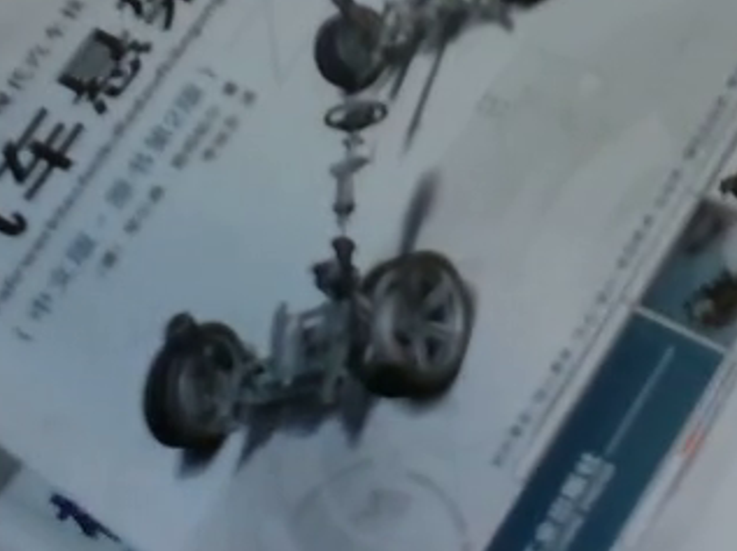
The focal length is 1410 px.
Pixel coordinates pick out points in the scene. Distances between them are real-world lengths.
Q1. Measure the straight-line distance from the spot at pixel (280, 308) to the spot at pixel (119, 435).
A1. My estimate is 4.4 cm.

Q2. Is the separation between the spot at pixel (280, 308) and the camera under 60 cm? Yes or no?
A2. yes

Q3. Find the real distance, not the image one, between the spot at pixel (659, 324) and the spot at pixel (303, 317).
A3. Somewhere around 7.7 cm.

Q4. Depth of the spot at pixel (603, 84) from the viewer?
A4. 29.9 cm, roughly.

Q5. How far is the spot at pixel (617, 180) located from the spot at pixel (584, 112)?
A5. Roughly 1.9 cm in a straight line.

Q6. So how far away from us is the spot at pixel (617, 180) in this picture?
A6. Around 28.9 cm.

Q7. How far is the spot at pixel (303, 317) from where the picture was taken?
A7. Depth: 30.1 cm.

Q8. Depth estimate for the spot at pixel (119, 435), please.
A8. The depth is 30.9 cm.

